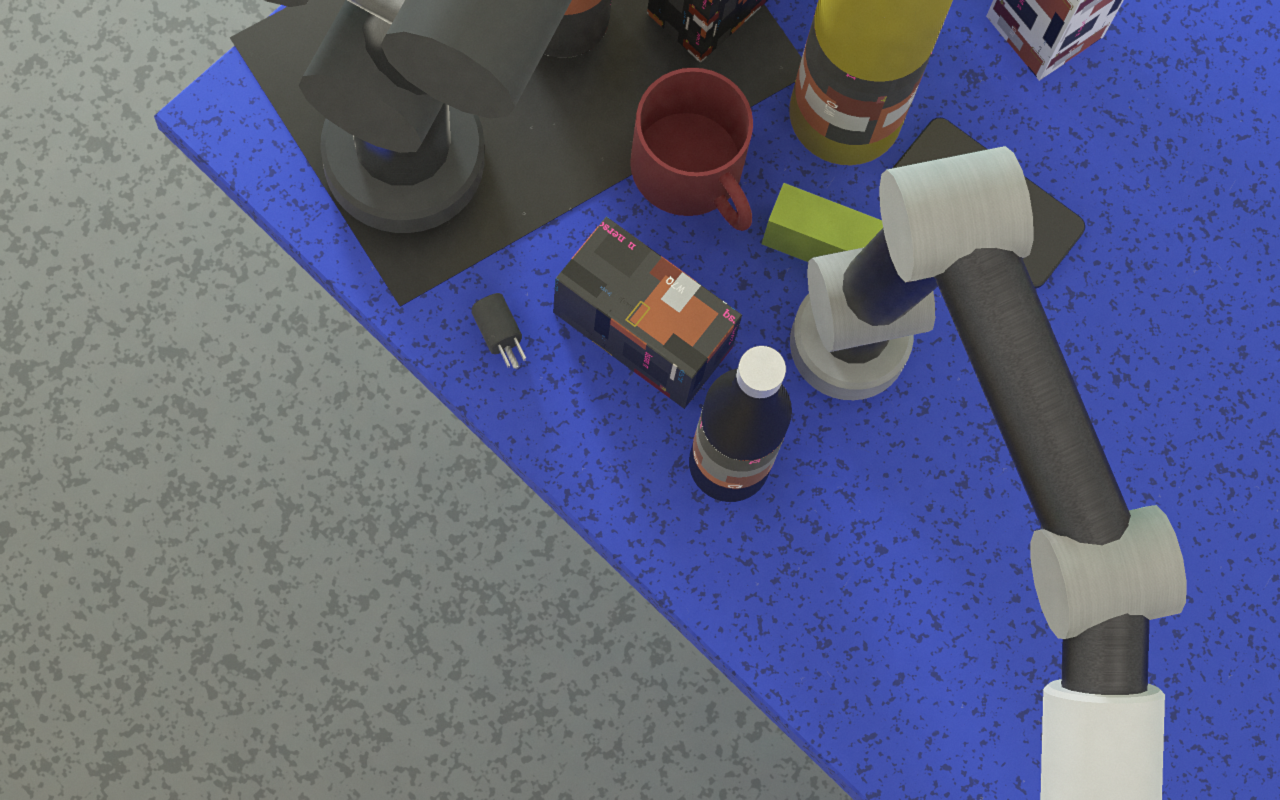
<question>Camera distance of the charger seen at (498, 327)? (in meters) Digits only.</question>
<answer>1.76</answer>
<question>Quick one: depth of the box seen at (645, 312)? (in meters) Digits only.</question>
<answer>1.72</answer>
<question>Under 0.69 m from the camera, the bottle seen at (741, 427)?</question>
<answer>No</answer>
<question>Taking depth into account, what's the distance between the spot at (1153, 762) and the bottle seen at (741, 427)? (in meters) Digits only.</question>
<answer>0.36</answer>
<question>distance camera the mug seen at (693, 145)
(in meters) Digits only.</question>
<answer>1.84</answer>
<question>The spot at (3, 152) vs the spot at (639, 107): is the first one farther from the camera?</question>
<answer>Yes</answer>
